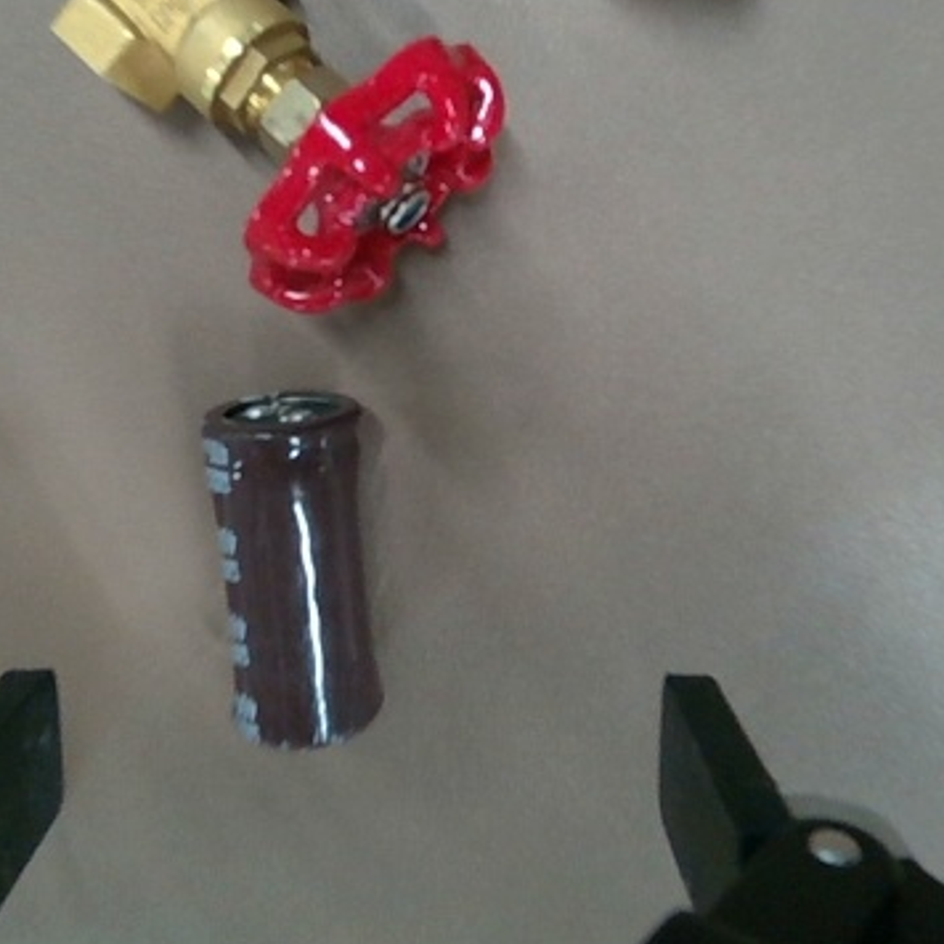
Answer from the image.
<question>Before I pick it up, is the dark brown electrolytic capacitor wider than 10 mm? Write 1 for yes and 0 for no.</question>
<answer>1</answer>
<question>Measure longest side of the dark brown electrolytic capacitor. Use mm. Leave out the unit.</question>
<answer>65</answer>
